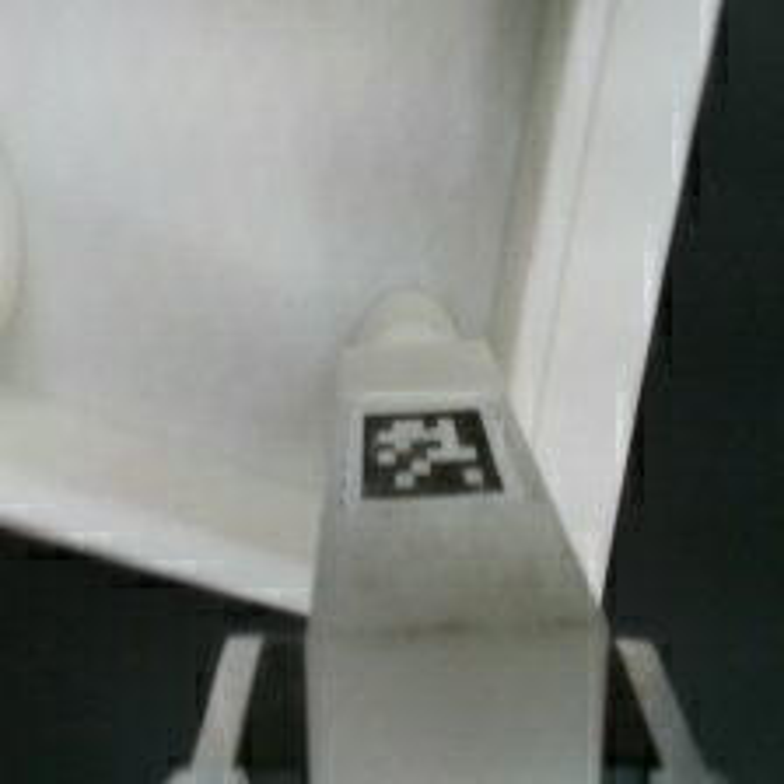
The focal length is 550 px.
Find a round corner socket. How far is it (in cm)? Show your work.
Pixel: (411, 316)
Edges: (365, 318), (446, 318)
Apparent size = 446 - 365 = 81 px
Real size ≈ 2.1 cm
Depth = focal length * real size / apparent size = 550 * 2.1 / 81 = 14.3 cm
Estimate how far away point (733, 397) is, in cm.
15.1
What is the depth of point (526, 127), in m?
0.14
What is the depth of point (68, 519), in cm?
12.1
